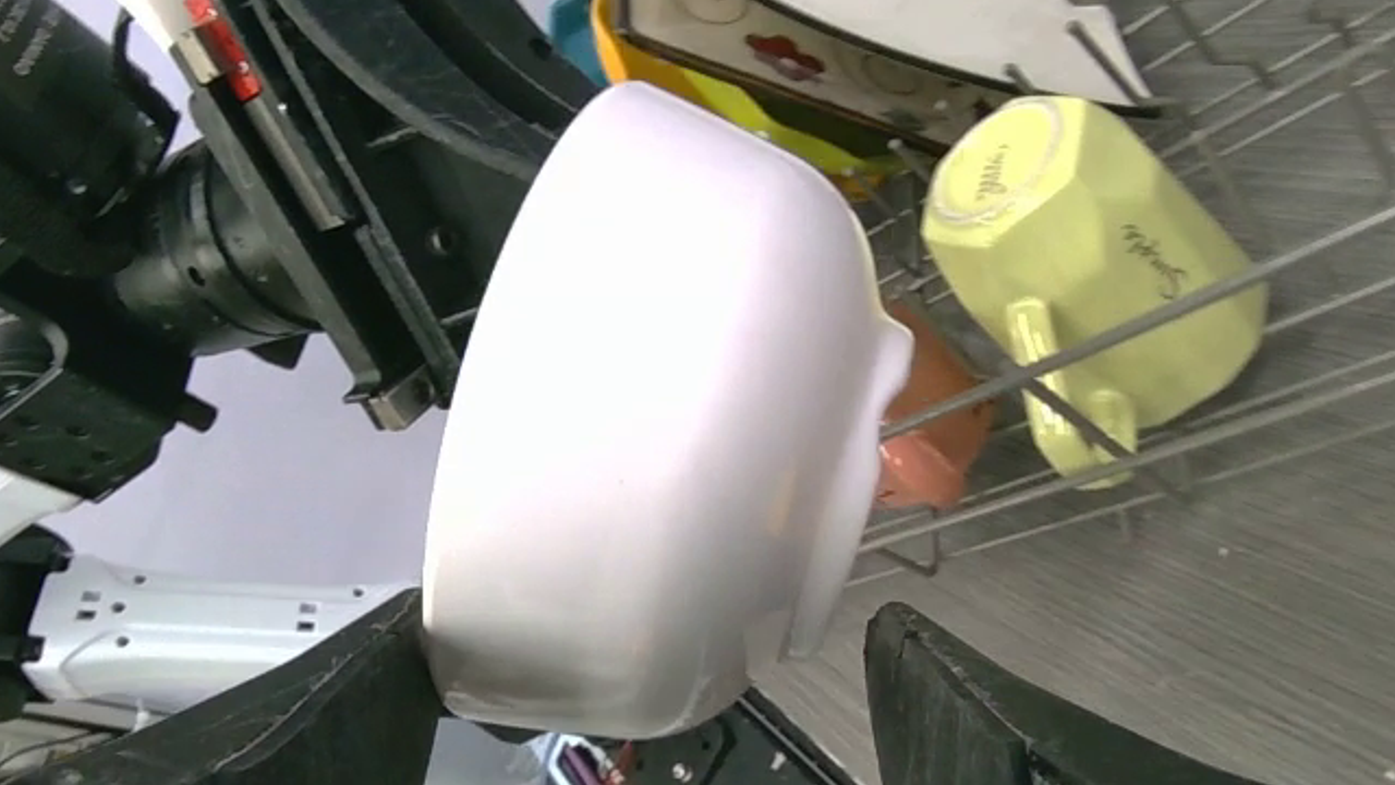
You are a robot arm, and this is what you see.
**Question:** Which way should I slide the crop box to centre the pale-yellow mug, right or left?
**Answer:** Right.

**Question:** If this photo were printed as a transparency, would the pale-yellow mug appear on the left or right when viewed face-up?
**Answer:** Right.

